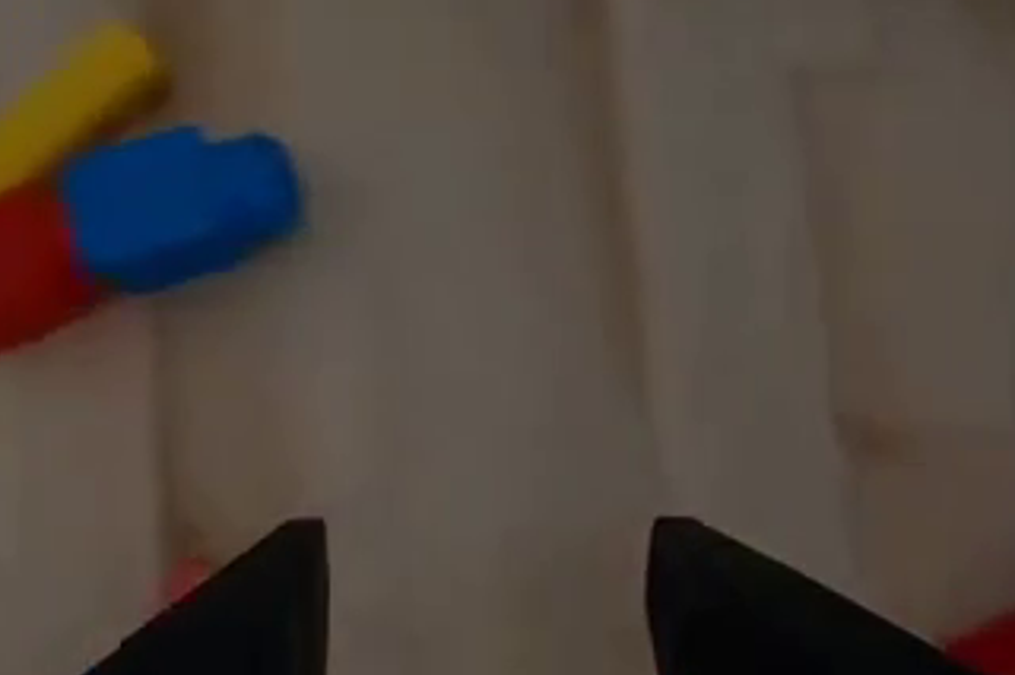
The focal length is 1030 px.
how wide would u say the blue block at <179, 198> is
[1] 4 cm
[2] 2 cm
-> 1
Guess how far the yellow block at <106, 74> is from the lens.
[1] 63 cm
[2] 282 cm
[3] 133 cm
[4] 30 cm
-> 4
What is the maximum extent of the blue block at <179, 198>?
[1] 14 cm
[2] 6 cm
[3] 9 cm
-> 2
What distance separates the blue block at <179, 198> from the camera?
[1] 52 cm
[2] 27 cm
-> 2
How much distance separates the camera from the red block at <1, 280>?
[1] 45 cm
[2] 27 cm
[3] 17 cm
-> 2
